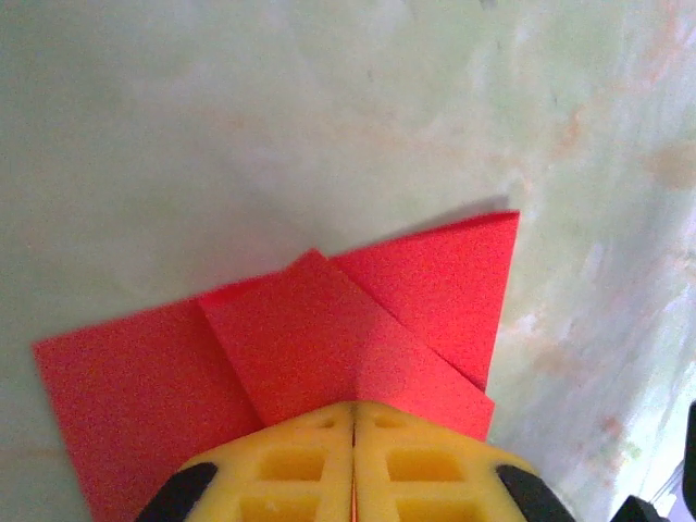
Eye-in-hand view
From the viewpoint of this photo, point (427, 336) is 4 in away.
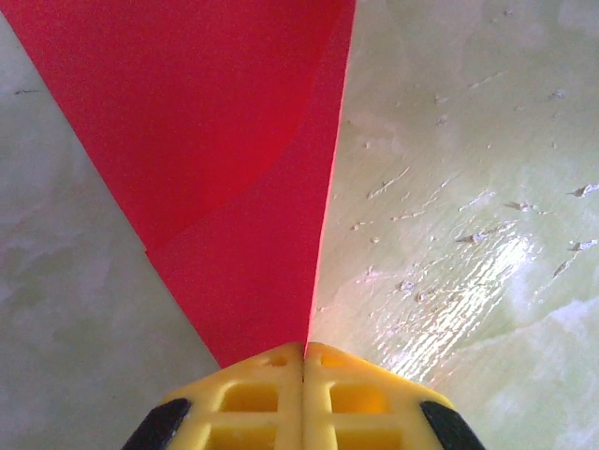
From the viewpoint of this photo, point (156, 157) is 4 in away.
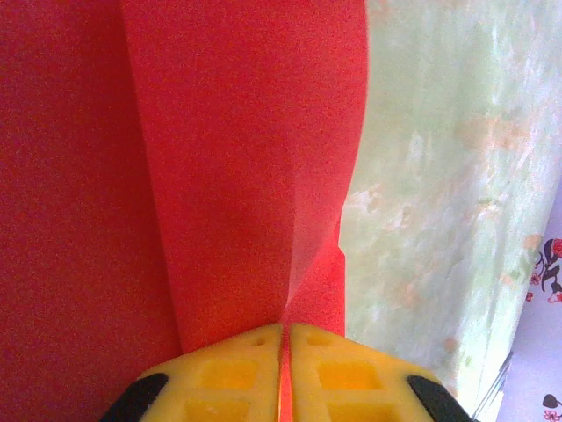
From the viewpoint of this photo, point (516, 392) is 23 in away.
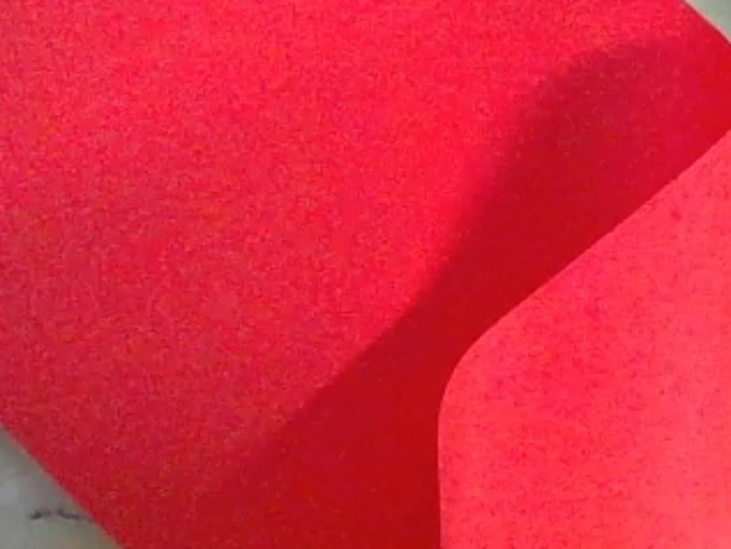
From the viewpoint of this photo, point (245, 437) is 4 in away.
